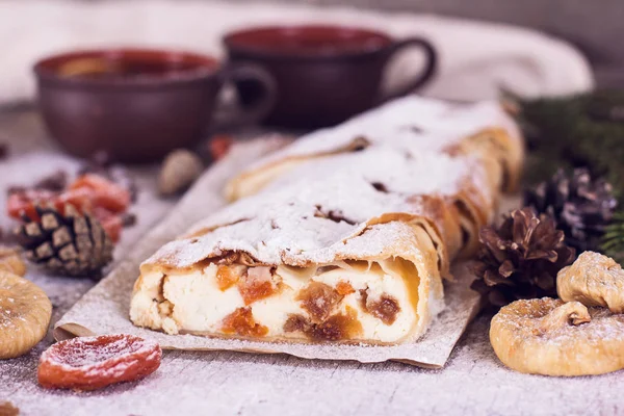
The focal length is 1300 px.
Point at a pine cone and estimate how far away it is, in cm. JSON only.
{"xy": [520, 258], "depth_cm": 47.4}
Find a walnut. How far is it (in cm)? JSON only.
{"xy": [179, 172], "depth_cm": 61.7}
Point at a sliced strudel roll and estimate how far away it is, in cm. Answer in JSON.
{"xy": [305, 267], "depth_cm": 46.3}
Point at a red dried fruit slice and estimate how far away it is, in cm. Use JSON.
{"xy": [98, 362], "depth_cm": 43.2}
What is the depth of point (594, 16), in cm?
81.6
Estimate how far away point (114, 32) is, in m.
0.826
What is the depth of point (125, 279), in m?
0.503
